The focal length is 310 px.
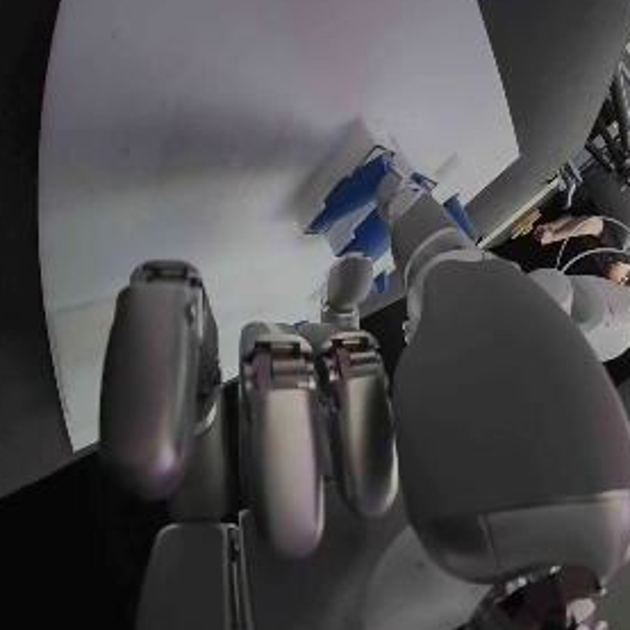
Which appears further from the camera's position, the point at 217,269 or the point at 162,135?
the point at 217,269

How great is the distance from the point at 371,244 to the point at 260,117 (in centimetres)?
9.6

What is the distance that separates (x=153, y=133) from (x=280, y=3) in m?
0.047

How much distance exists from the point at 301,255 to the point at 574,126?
0.443m

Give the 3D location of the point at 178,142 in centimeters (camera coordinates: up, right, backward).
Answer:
(4.3, -4.6, -9.0)

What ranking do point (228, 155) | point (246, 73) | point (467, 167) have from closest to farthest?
1. point (246, 73)
2. point (228, 155)
3. point (467, 167)

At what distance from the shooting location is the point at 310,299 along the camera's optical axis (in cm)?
29.9

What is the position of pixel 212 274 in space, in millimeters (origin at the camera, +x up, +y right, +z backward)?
(17, -57, -167)

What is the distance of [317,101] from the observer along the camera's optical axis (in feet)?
0.346

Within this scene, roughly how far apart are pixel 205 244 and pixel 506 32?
0.573 feet

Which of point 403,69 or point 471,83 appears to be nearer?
point 403,69

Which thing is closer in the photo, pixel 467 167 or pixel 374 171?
pixel 374 171

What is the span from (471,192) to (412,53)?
0.799ft

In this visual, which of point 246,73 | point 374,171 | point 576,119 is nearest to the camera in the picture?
point 246,73

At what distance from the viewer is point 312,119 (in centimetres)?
11.3

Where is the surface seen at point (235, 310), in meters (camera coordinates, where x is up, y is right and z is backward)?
(0.002, -0.057, -0.220)

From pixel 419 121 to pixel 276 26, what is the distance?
0.102 m

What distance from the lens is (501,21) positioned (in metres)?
0.100

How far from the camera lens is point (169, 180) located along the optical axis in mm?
101

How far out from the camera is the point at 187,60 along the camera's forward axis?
0.070 metres

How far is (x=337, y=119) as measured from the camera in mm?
119

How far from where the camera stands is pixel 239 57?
77 mm

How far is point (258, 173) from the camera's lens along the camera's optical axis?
0.124m
